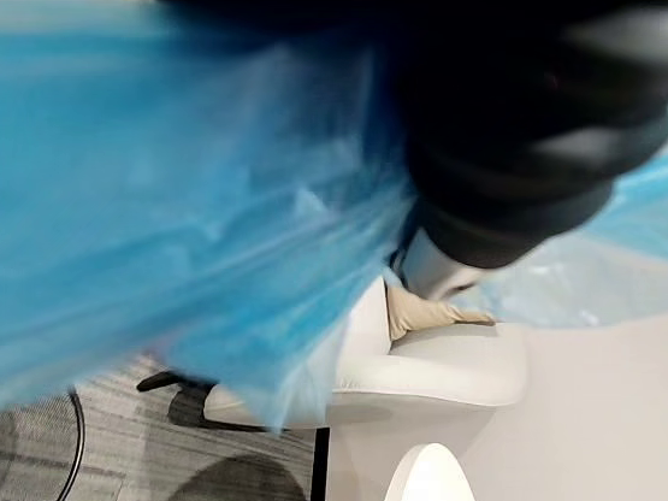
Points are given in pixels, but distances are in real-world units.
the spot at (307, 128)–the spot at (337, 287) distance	4.7 centimeters
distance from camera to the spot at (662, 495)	71.8 centimeters
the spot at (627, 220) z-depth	9.5 centimeters
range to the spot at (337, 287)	10.3 centimeters
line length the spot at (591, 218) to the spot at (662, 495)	108.3 centimeters
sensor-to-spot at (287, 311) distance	9.3 centimeters
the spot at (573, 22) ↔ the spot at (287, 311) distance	7.8 centimeters
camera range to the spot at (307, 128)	7.1 centimeters
